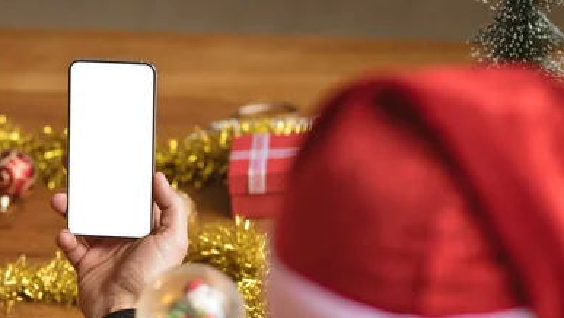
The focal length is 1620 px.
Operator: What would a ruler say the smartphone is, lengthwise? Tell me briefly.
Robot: I make the smartphone about 0.15 m.
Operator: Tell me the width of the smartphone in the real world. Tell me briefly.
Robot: Probably around 0.07 m.
